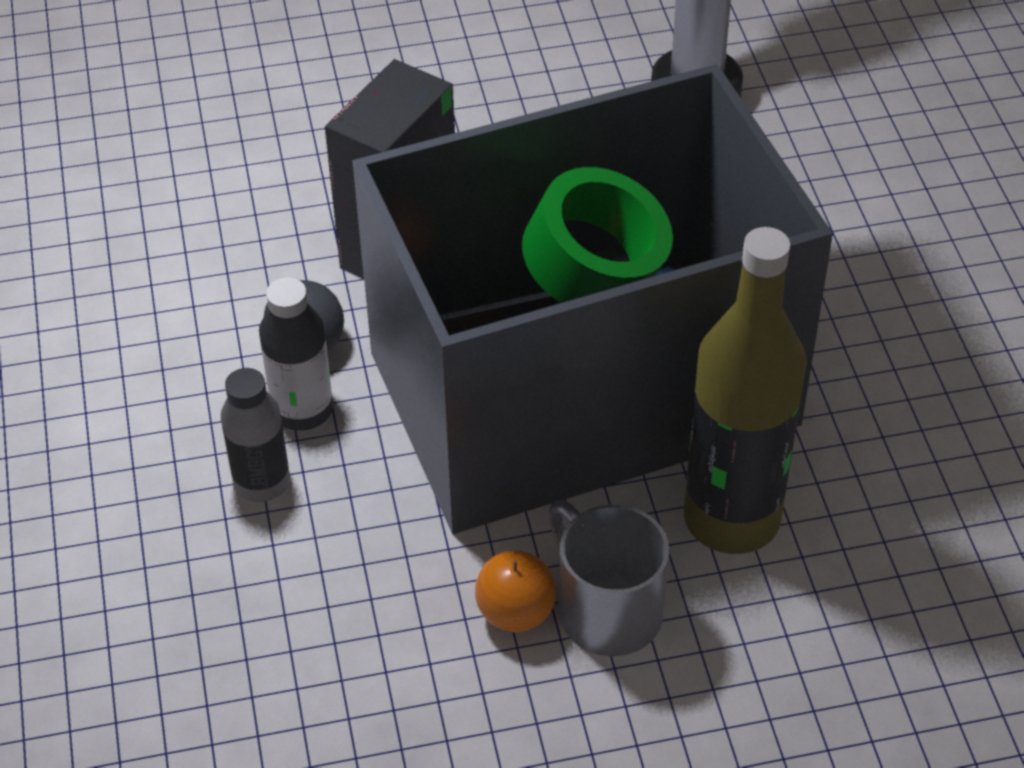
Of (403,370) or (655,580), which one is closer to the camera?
(655,580)

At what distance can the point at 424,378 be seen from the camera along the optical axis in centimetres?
145.8

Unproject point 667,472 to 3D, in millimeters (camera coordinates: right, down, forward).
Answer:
(123, 70, 1569)

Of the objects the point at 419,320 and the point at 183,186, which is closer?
the point at 419,320

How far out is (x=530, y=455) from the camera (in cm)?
149.3

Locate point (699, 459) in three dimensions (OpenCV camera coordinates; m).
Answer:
(0.138, 0.056, 1.458)

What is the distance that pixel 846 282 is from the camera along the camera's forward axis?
170.0 centimetres

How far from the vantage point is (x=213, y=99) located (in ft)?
6.10

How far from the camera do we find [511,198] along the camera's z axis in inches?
61.68

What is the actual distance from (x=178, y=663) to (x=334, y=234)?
1.479ft

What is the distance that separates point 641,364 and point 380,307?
0.22 meters

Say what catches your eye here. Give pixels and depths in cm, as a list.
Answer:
- bottle (746, 408): 138.4 cm

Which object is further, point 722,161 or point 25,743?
point 722,161

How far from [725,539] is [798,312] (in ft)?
0.59

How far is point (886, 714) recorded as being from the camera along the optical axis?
1.43m

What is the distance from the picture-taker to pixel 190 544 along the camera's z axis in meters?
1.53

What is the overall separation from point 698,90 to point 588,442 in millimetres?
293

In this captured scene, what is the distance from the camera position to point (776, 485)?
146.6 centimetres
